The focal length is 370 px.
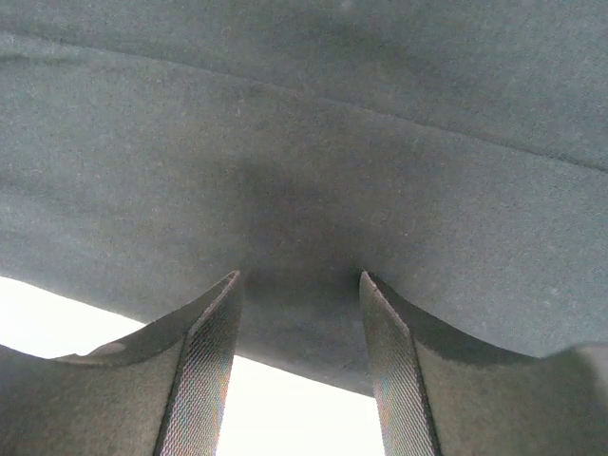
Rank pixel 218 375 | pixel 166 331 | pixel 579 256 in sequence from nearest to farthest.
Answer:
pixel 166 331 < pixel 218 375 < pixel 579 256

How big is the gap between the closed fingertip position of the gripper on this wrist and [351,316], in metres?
0.028

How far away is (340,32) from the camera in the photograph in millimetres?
111

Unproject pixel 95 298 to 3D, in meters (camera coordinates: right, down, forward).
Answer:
(-0.101, 0.032, 0.179)

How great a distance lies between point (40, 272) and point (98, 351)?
136 millimetres

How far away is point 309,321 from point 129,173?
95 millimetres

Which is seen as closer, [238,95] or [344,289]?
[238,95]

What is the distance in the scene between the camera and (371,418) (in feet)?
0.616

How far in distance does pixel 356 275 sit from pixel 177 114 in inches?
3.52

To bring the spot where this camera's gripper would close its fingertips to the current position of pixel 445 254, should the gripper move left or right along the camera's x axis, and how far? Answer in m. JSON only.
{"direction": "right", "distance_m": 0.053}

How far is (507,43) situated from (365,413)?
0.170m

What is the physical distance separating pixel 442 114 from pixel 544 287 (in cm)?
7.5

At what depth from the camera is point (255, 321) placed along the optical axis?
16.7cm

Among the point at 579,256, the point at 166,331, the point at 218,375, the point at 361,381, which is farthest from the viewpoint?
the point at 361,381

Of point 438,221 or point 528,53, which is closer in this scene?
point 528,53

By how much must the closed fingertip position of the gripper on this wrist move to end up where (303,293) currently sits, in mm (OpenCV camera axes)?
(1, 6, 6)

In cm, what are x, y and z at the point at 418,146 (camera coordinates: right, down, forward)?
(3.8, -2.8, 12.3)

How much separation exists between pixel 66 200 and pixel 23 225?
0.098 feet

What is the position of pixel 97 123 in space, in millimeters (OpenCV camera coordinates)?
(-77, -41, 138)

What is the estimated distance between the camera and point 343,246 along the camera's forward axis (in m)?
0.142

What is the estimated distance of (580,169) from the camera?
11.7 cm

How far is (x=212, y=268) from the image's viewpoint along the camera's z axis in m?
0.157

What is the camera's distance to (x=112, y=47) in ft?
0.411

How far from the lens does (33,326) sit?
19.8cm

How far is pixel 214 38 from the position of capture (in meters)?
0.118

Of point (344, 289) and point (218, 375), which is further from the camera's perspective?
point (344, 289)

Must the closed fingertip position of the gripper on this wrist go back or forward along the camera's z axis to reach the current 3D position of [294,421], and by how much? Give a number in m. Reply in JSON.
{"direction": "forward", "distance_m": 0.050}
